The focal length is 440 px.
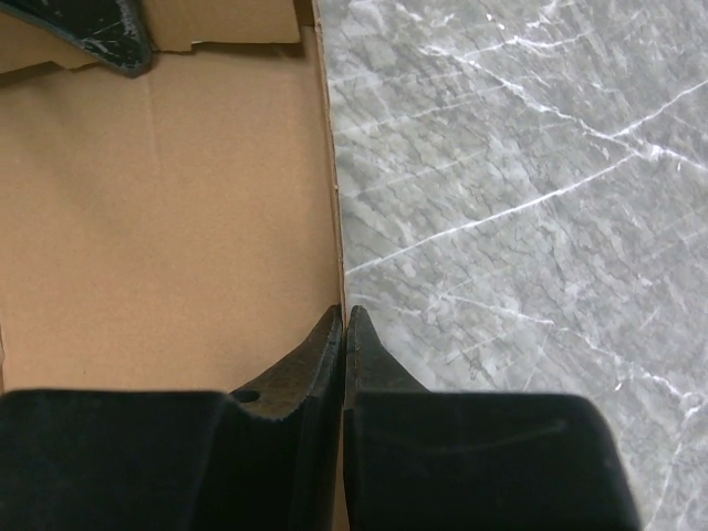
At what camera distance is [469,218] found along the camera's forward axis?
27.6 centimetres

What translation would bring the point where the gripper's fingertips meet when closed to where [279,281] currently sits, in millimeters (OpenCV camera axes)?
(-26, -12, 14)

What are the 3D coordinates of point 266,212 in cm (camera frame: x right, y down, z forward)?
(-3.7, -1.9, 16.5)

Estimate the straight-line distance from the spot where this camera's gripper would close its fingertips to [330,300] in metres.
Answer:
0.015

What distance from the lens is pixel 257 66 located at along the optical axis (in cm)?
16.0

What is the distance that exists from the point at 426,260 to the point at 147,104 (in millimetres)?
168

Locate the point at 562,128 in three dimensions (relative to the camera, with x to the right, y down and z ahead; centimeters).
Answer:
(14.2, -9.5, 30.6)

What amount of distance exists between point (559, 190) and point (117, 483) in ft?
1.057

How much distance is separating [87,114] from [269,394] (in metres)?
0.142

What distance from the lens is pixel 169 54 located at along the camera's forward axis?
0.157m

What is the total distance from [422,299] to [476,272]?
4.2cm

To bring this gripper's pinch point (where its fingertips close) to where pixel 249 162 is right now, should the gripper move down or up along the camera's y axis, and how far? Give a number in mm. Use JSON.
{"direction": "up", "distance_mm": 57}

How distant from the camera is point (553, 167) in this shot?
0.993 feet

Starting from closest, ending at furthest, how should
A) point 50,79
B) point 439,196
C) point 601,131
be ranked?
point 50,79 < point 439,196 < point 601,131

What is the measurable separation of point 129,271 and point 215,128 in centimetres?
6.2

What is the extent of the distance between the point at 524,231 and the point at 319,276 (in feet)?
0.597

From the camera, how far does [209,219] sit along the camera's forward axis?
0.163 meters

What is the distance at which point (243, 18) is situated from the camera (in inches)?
5.63

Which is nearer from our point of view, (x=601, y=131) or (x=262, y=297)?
(x=262, y=297)

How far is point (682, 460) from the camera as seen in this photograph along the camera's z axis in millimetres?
353

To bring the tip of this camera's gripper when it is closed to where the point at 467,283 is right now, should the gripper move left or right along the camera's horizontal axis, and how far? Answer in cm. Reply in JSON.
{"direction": "right", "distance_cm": 7.2}

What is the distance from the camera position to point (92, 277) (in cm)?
16.0

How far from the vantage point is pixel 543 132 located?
29.9cm

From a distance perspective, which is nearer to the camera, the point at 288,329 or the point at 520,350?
the point at 288,329

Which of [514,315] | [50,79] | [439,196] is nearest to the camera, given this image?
[50,79]

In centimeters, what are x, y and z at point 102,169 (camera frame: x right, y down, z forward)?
(-9.6, -3.5, 16.0)

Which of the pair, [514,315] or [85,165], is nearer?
[85,165]
